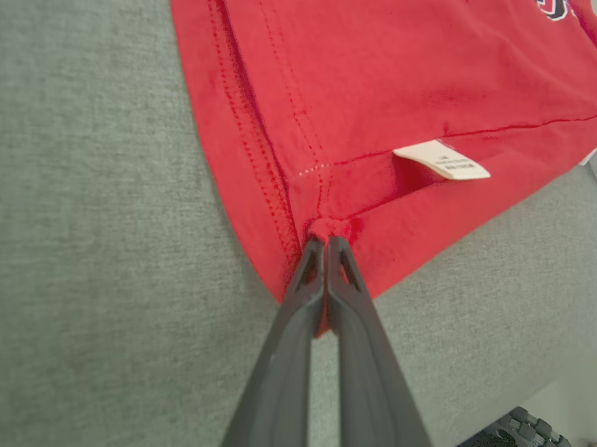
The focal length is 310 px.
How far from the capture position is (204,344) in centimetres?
8.4

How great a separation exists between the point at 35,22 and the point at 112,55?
0.80 inches

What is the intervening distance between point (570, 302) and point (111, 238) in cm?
23.5

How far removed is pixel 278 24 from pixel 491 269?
0.462 feet

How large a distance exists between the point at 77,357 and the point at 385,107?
5.11 inches

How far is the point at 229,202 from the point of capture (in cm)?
9.4

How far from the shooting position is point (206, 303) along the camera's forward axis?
85mm

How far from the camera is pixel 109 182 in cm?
8.0

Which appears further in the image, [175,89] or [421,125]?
[421,125]

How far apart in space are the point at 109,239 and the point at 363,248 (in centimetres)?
7.7

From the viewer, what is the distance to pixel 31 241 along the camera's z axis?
0.238 ft

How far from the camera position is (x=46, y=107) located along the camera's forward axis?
0.08 metres

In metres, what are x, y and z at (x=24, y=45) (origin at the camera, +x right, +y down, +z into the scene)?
(-0.071, -0.046, 0.078)

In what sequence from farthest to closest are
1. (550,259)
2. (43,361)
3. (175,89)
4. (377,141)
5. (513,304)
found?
1. (550,259)
2. (513,304)
3. (377,141)
4. (175,89)
5. (43,361)

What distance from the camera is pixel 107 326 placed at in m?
0.08

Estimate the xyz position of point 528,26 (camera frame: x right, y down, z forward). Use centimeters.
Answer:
(15.3, -13.3, 18.3)

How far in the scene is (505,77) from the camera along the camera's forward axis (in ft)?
0.53

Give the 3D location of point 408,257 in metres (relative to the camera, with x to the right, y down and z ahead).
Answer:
(0.042, 0.013, 0.115)

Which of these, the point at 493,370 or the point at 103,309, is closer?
the point at 103,309

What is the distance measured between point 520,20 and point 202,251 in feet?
0.79

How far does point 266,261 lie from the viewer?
95mm

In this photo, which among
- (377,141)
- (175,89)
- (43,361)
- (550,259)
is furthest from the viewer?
(550,259)

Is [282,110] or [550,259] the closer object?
[282,110]
